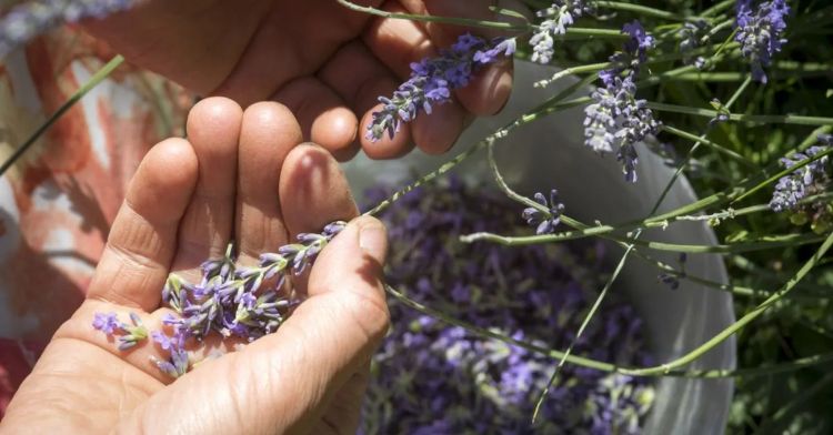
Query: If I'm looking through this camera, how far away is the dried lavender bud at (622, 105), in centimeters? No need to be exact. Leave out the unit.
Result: 53
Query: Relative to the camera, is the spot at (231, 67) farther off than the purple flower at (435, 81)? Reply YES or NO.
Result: YES
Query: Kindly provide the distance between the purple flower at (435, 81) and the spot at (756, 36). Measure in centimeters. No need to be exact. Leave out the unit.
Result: 13
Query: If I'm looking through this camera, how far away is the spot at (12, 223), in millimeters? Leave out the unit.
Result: 790
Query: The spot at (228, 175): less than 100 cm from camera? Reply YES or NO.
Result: YES
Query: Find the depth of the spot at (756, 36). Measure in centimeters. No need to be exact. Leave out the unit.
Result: 53
